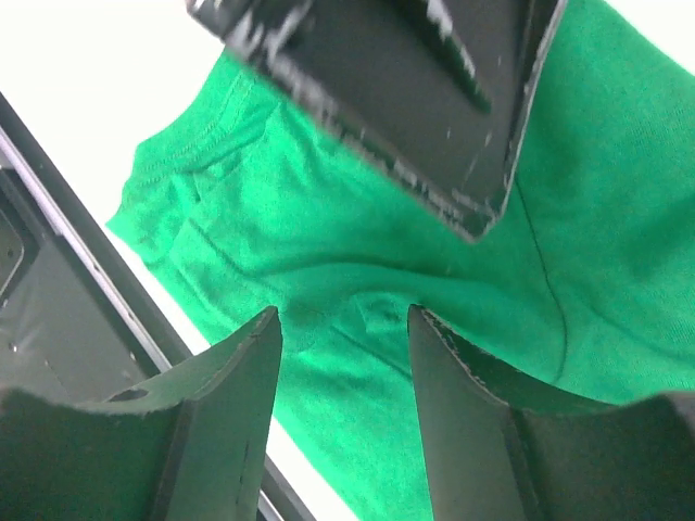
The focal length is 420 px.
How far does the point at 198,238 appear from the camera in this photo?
0.213m

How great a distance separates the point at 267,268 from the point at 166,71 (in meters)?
0.127

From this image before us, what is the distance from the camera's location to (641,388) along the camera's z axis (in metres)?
0.149

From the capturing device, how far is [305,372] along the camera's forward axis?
210mm

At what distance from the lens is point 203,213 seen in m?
0.214

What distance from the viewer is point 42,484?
0.127ft

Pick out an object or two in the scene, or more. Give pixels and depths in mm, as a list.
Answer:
- cloth [326, 250]: 199 mm

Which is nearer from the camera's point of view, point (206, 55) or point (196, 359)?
point (196, 359)

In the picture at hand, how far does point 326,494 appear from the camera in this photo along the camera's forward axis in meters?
0.221

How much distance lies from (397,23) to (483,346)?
132 mm

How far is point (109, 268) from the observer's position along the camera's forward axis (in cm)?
26.1

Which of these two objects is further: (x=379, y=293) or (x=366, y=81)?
(x=379, y=293)

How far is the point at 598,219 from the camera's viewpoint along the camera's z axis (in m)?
0.154

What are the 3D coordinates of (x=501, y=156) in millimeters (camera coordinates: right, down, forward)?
(38, -29, 105)

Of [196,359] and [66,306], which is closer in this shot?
[196,359]

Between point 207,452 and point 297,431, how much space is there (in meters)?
0.153

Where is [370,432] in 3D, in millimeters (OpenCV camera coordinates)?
(10, 77, 201)

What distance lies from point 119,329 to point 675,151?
294 mm
